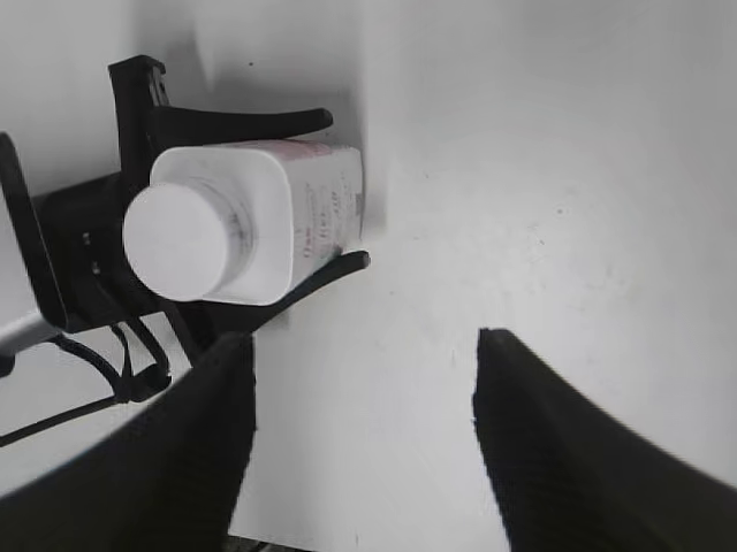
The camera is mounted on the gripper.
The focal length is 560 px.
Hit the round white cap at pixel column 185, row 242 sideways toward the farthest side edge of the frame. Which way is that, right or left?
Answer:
right
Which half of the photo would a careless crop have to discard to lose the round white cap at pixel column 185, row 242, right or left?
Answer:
left
